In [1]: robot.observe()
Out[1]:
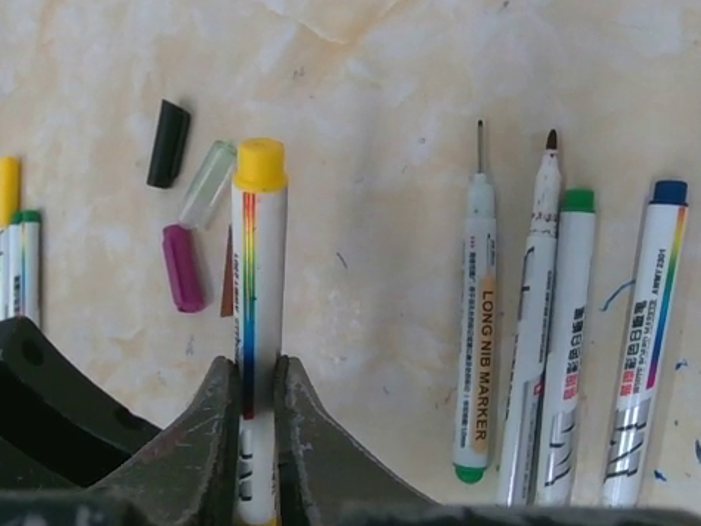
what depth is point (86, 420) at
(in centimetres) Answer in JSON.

{"result_cm": 15.8}

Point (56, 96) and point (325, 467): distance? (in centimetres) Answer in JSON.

{"result_cm": 33.9}

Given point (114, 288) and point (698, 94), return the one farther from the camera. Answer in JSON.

{"result": "point (114, 288)"}

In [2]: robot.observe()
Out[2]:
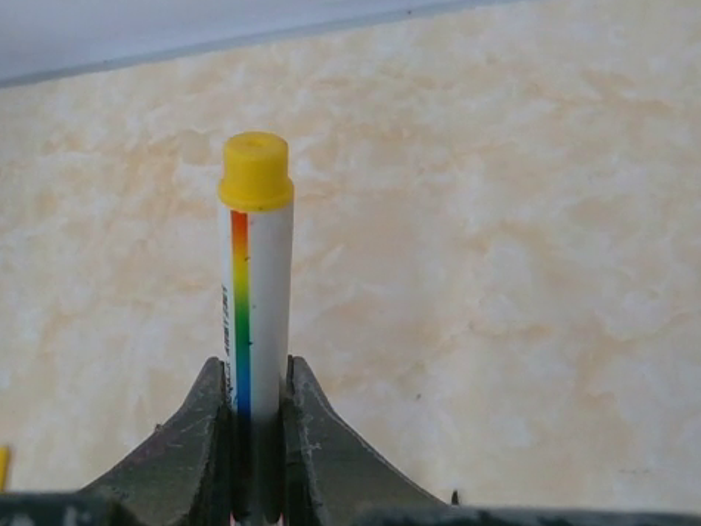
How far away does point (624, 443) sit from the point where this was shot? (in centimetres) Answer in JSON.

{"result_cm": 30.8}

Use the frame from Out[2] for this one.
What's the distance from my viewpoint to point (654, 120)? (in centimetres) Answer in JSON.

{"result_cm": 35.5}

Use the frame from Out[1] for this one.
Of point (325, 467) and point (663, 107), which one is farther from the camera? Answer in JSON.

{"result": "point (663, 107)"}

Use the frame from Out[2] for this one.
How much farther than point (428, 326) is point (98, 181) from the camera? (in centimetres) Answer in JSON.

{"result_cm": 11.5}

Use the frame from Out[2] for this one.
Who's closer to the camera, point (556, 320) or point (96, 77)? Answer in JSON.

{"result": "point (556, 320)"}

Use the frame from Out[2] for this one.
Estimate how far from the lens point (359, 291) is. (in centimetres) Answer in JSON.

{"result_cm": 37.4}

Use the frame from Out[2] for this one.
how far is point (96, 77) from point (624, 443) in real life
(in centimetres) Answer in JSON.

{"result_cm": 45.6}

